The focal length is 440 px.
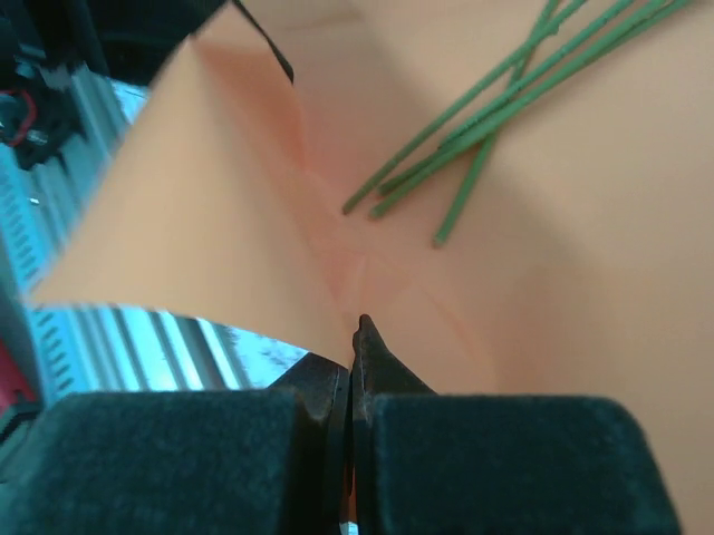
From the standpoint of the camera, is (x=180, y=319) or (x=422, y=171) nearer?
(x=422, y=171)

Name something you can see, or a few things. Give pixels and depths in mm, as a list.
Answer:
- stems (502, 100): 217 mm
- paper (580, 279): 199 mm

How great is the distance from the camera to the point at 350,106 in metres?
0.26

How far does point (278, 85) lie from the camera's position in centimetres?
20.4

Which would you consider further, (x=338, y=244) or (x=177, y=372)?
(x=177, y=372)

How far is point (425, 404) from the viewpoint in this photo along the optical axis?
0.03m

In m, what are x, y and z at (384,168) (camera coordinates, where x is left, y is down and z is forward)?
(-0.014, -0.053, 0.241)

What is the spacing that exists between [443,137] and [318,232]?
3.36 inches

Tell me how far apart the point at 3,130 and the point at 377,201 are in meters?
0.35

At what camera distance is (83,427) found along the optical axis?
1.28 inches

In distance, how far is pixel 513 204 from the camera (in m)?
0.21

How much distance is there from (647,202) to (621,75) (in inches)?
2.43

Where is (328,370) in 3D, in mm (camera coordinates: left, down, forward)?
(6, 22, 92)

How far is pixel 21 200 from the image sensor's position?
370 mm

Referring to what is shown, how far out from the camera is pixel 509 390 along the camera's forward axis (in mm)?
205

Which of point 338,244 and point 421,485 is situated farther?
point 338,244

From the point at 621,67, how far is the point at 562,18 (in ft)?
0.12

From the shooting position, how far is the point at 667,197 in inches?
7.45
